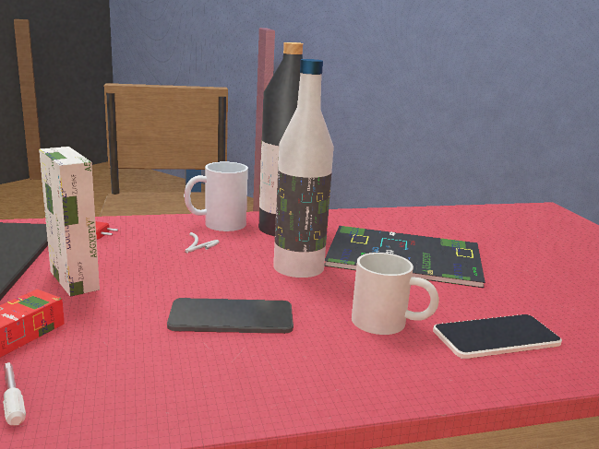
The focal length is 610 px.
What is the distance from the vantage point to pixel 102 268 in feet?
2.828

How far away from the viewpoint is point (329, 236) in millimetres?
1032

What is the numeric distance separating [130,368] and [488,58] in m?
2.481

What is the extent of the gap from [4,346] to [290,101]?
0.527 meters

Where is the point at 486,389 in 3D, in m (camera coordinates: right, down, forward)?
(0.198, 0.175, 0.640)

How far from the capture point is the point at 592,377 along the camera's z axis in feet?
2.209

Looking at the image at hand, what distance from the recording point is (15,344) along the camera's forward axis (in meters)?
0.657

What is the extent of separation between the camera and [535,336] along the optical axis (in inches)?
29.00

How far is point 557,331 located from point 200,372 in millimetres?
451

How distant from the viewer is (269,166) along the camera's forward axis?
98.3cm

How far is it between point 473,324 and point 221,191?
46.1 centimetres

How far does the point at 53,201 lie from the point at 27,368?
228 millimetres

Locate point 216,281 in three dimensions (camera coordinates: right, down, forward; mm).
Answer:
(-116, 80, 844)

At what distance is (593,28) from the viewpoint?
8.029ft

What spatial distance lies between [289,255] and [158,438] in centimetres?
37.2

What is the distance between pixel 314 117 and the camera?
0.811 meters

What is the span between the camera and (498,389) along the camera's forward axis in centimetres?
64.2

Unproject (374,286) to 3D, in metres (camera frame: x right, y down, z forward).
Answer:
(0.088, 0.073, 0.716)
